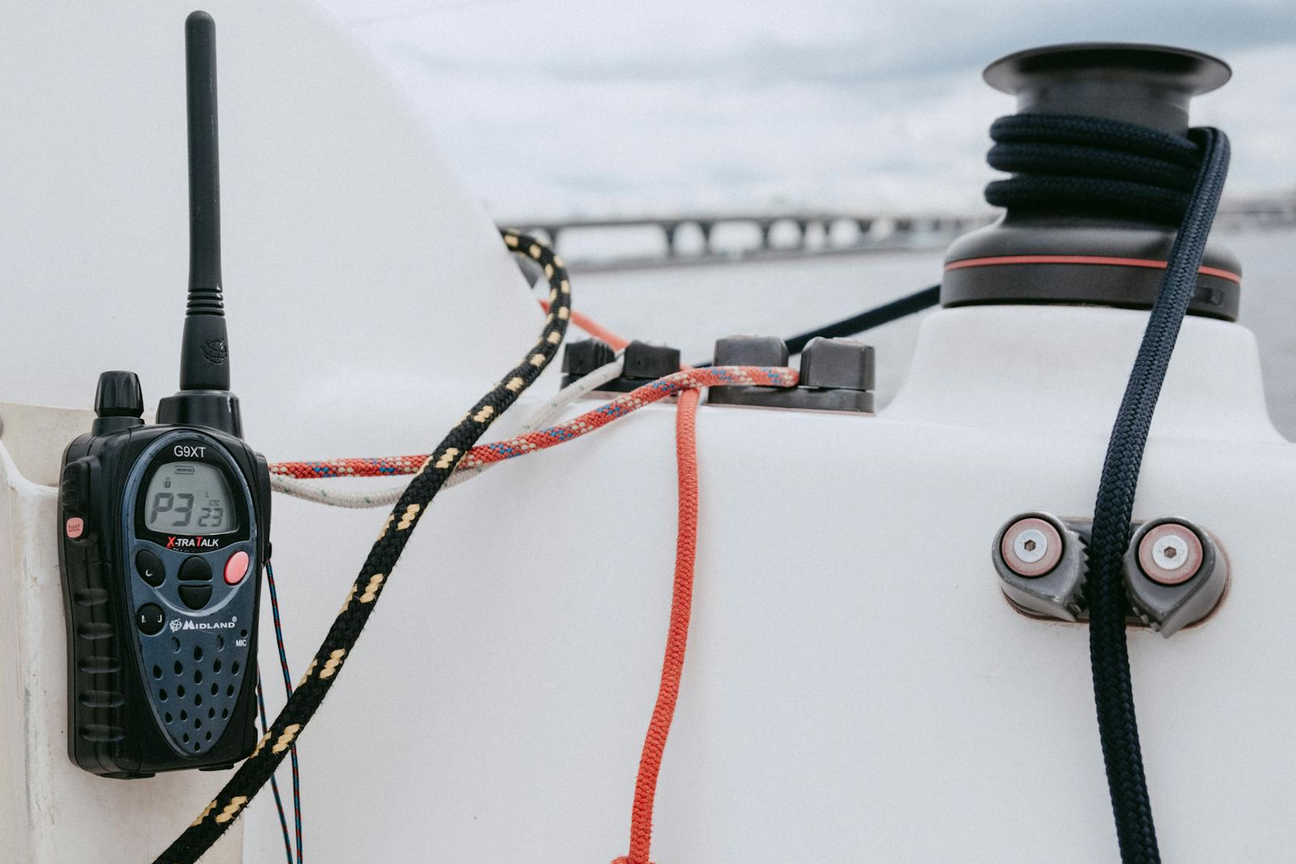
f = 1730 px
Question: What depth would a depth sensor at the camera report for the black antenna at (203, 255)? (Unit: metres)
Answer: 0.564

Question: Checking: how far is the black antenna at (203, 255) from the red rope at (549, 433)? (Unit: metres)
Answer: 0.132

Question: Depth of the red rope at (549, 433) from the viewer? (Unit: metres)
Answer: 0.600

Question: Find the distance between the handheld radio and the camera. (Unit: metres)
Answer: 0.522

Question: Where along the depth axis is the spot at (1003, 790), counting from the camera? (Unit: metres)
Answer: 0.533

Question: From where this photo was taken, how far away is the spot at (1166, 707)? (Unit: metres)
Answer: 0.513

